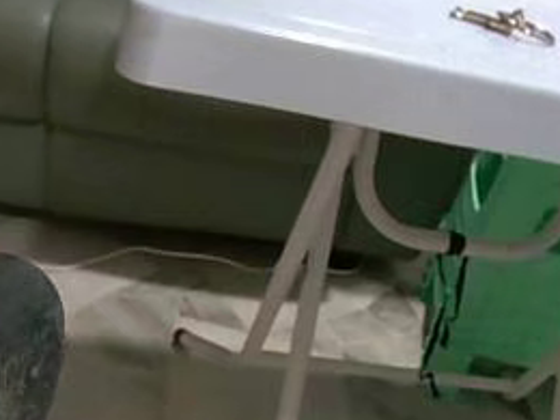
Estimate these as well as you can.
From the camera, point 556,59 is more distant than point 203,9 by 72 millimetres.
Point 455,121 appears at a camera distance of 478 millimetres.
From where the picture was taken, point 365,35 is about 495 millimetres away.
